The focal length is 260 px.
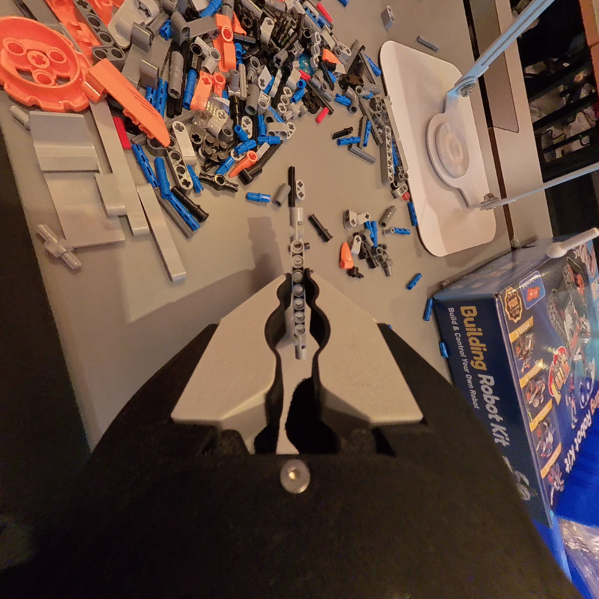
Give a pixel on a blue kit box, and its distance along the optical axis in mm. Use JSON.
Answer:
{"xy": [520, 374], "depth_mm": 227}

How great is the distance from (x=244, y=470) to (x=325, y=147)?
231mm

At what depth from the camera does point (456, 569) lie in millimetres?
39

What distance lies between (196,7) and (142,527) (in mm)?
253

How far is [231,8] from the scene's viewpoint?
171mm

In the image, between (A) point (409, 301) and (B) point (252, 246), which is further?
(A) point (409, 301)

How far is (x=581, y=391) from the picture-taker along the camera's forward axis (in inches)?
11.78

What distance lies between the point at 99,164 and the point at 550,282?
1.312ft

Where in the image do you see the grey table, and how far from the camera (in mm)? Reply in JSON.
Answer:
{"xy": [224, 292], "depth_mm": 162}

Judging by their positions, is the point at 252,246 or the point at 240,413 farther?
the point at 252,246

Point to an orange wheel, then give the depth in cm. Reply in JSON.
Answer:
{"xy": [36, 64], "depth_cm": 11.5}

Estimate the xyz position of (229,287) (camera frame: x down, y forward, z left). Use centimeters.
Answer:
(-0.8, 16.4, 4.5)

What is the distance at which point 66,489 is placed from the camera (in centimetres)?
10.7

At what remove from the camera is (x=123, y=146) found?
13.7 cm

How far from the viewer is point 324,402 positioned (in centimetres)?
7.1

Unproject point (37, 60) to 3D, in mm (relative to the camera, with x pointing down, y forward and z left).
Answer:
(-111, 118, 122)

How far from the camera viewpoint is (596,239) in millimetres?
961

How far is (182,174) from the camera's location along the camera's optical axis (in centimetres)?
14.8

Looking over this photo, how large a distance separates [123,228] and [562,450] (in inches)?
16.63
